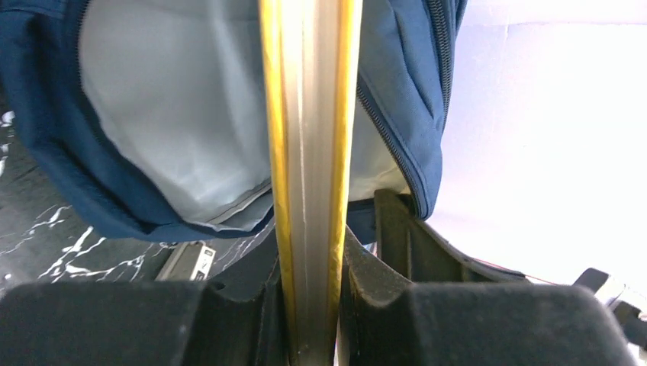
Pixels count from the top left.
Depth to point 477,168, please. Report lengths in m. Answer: 0.668m
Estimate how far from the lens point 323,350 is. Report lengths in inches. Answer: 3.9in
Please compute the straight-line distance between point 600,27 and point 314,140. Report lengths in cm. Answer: 56.1cm
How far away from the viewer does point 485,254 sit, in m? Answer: 0.798m
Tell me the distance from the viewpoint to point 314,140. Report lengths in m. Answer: 0.070m
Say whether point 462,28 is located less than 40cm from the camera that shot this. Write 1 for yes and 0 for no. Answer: 0
